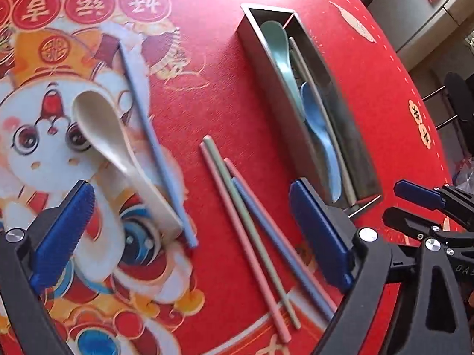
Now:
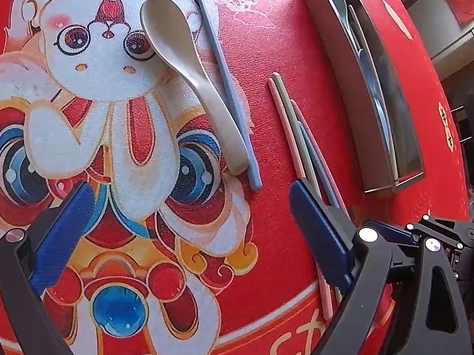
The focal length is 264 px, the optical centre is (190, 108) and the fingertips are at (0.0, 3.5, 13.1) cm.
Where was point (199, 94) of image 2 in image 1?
[128, 179]
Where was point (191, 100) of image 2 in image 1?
[125, 182]
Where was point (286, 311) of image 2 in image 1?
[241, 340]
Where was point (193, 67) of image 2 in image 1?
[122, 153]
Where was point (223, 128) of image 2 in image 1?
[153, 204]
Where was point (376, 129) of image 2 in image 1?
[316, 172]
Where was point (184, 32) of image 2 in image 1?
[113, 119]
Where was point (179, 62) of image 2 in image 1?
[111, 150]
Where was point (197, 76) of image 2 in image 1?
[126, 161]
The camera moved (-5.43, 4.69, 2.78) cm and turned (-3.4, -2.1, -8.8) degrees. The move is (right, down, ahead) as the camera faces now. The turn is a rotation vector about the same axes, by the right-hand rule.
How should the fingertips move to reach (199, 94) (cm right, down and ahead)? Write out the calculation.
Same point in image 1: (128, 179)
Lens distortion: small
Corrected for the turn = (128, 179) rotated by (3.4, 2.1, 8.8) degrees = (130, 153)
Shift in x = 130 − 199 = -69 px
Pixels from centre = 130 − 190 = -60 px
Depth = (focal length × move right − pixels from centre × move ahead) / shift = (264 × (-5.43) − (-60) × 2.78) / (-69) = (-1433.52 − (-166.8)) / (-69) = -1266.72 / (-69) = 18.4 cm
Right of the camera = (x − centre x) × depth / focal length = (199 − 190) × 18.4 / 264 = 0.6 cm
Down from the camera = (y − centre y) × depth / focal length = (94 − 108) × 18.4 / 264 = -1.0 cm
Offset = (right, down, depth) − fingertips = (0.6, -1.0, 18.4) − (0.0, 3.5, 13.1) = (0.6, -4.5, 5.3) cm
Between the fingers? no
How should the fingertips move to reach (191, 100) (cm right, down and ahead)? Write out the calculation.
Same point in image 1: (125, 182)
Lens distortion: small
Corrected for the turn = (125, 182) rotated by (3.4, 2.1, 8.8) degrees = (127, 155)
Shift in x = 127 − 191 = -64 px
Pixels from centre = 127 − 190 = -63 px
Depth = (focal length × move right − pixels from centre × move ahead) / shift = (264 × (-5.43) − (-63) × 2.78) / (-64) = (-1433.52 − (-175.14)) / (-64) = -1258.38 / (-64) = 19.7 cm
Right of the camera = (x − centre x) × depth / focal length = (191 − 190) × 19.7 / 264 = 0.1 cm
Down from the camera = (y − centre y) × depth / focal length = (100 − 108) × 19.7 / 264 = -0.6 cm
Offset = (right, down, depth) − fingertips = (0.1, -0.6, 19.7) − (0.0, 3.5, 13.1) = (0.1, -4.1, 6.6) cm
Between the fingers? no
